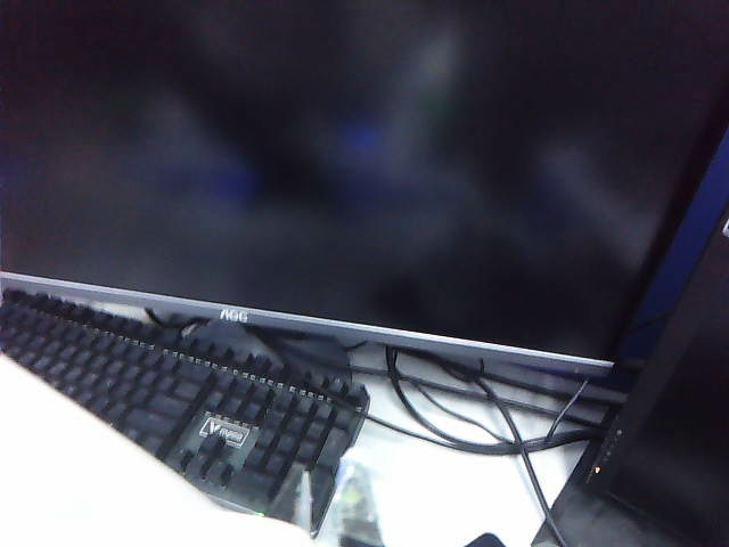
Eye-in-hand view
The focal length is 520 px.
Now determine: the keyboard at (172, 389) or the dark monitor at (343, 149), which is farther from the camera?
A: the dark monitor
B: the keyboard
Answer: B
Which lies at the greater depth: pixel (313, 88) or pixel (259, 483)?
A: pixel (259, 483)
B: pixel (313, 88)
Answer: A
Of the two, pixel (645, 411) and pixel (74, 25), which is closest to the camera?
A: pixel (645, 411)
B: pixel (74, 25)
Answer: B
